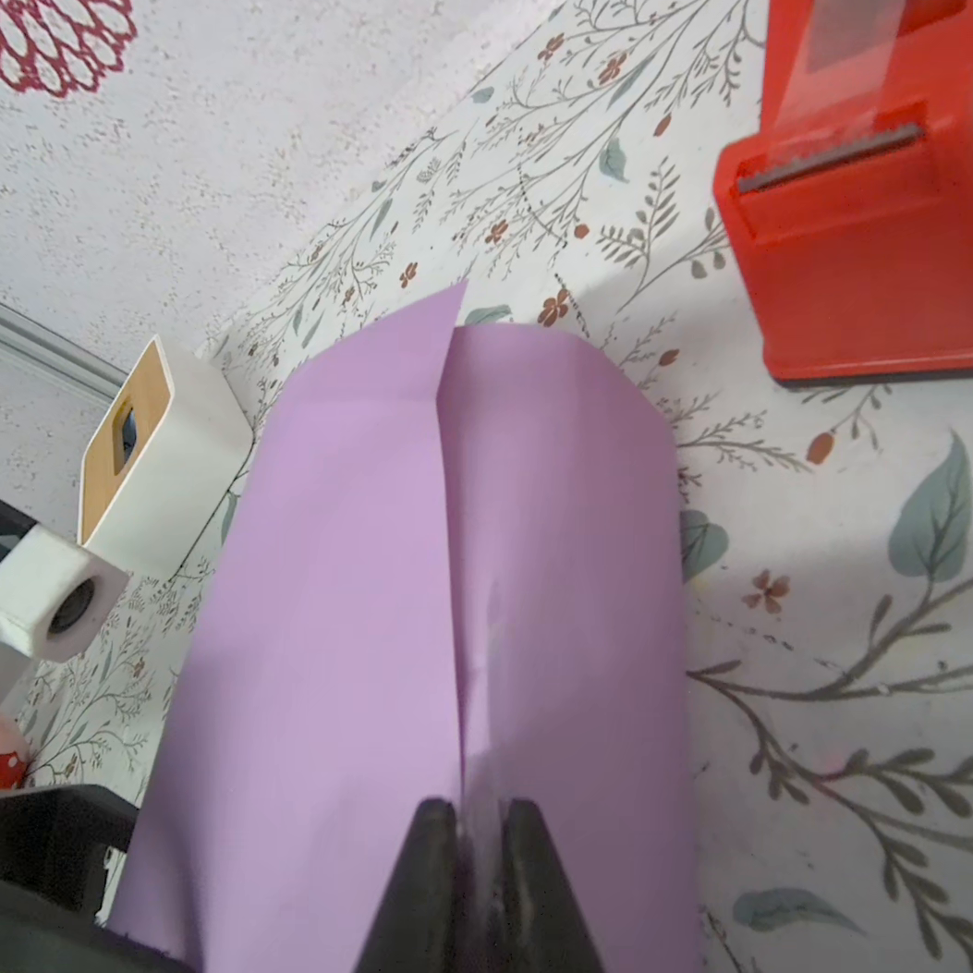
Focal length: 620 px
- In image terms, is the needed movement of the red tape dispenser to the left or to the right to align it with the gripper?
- Left
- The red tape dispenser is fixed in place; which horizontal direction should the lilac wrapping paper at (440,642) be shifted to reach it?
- Right
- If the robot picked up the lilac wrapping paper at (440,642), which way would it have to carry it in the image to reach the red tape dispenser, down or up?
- Up
